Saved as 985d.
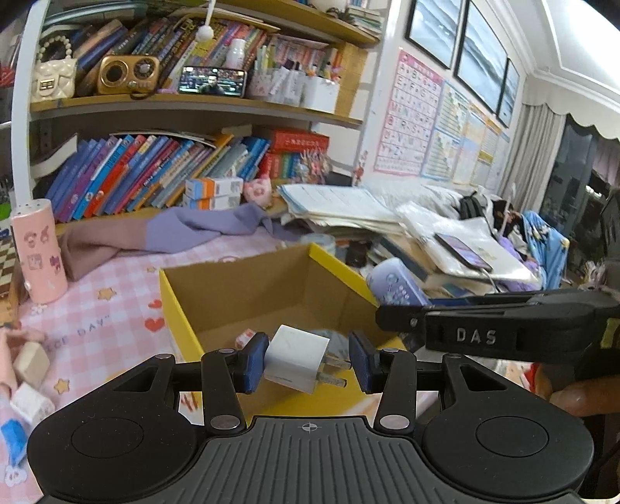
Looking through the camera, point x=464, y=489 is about 3.7 centimeters away.
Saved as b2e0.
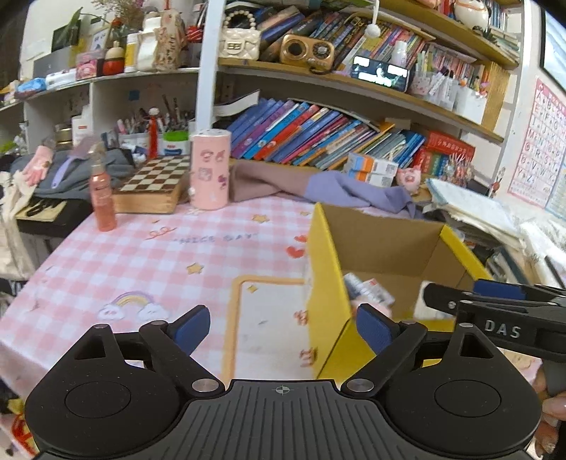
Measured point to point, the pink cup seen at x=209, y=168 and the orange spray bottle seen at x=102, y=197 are 21.8 centimeters apart.
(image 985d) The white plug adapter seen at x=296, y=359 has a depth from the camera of 13.0 centimeters.
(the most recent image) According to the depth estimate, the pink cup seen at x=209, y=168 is 49.0 centimeters from the camera.
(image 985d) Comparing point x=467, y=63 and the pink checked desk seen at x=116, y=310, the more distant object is point x=467, y=63.
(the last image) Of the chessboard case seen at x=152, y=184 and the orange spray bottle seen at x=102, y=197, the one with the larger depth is the chessboard case.
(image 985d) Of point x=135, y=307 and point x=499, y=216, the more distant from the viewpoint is point x=499, y=216.
